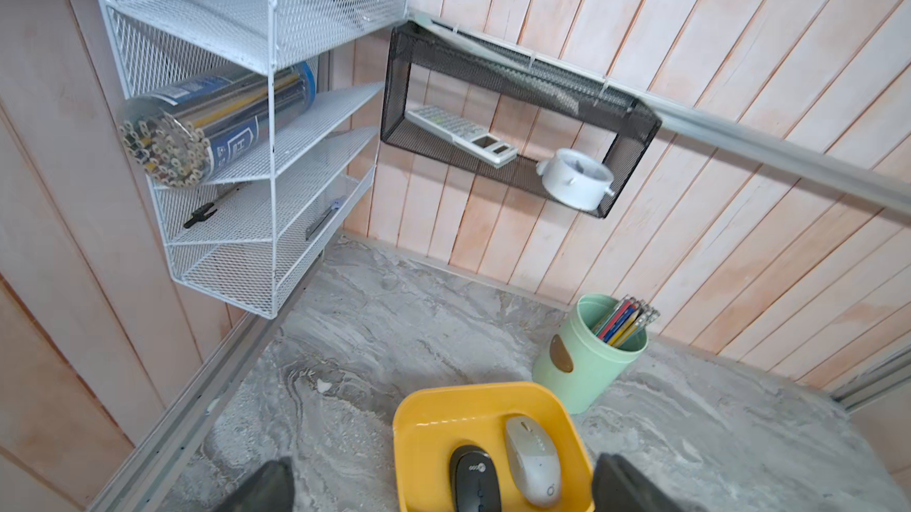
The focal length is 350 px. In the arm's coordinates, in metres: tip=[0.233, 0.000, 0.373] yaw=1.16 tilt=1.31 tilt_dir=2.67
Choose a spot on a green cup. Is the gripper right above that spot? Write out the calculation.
Green cup: pixel (578, 364)
Where the gripper would land: below the image
Offset right in the image ≈ 0.252 m
Offset up in the image ≈ 0.238 m
Image right, in the arm's axes = (cos(yaw), sin(yaw)) = (cos(1.16), sin(1.16)) = (0.399, 0.917)
Image up, in the arm's axes = (-sin(yaw), cos(yaw)) = (-0.917, 0.399)
Move = offset right × image right + offset up × image up = 0.252 × (0.399, 0.917) + 0.238 × (-0.917, 0.399) = (-0.118, 0.326) m
Goal = tip + move = (0.233, 0.000) + (-0.118, 0.326) = (0.115, 0.326) m
Length of the move = √((-0.118)² + 0.326²) = 0.347 m
Lined up (within 0.02 m)? 0.347 ≥ 0.02, so no
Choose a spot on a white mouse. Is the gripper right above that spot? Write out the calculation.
White mouse: pixel (533, 460)
Where the gripper would land: below the image
Offset right in the image ≈ 0.188 m
Offset up in the image ≈ 0.137 m
Image right, in the arm's axes = (cos(yaw), sin(yaw)) = (cos(1.16), sin(1.16)) = (0.399, 0.917)
Image up, in the arm's axes = (-sin(yaw), cos(yaw)) = (-0.917, 0.399)
Move = offset right × image right + offset up × image up = 0.188 × (0.399, 0.917) + 0.137 × (-0.917, 0.399) = (-0.051, 0.227) m
Goal = tip + move = (0.233, 0.000) + (-0.051, 0.227) = (0.182, 0.227) m
Length of the move = √((-0.051)² + 0.227²) = 0.233 m
Lined up (within 0.02 m)? 0.233 ≥ 0.02, so no
